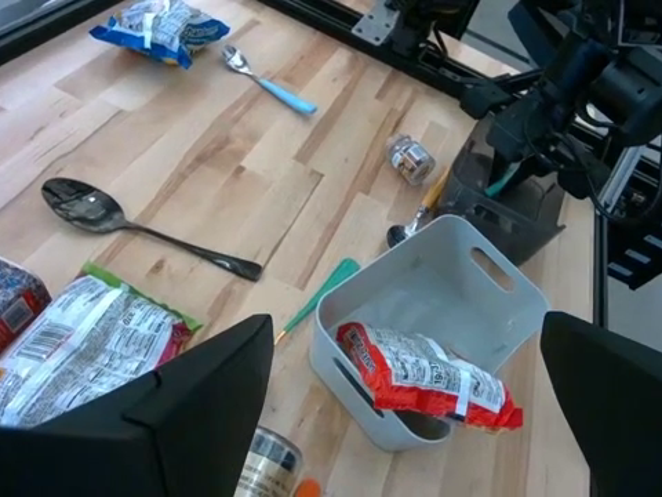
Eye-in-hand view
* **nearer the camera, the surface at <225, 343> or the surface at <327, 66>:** the surface at <225, 343>
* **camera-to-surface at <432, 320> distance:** 17.6 inches
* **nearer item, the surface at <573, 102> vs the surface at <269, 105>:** the surface at <573, 102>
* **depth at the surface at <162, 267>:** 16.5 inches
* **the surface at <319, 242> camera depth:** 18.7 inches
